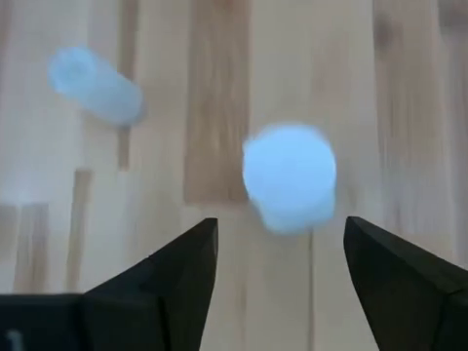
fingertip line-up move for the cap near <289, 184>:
Right: 4 mm / up: 6 mm
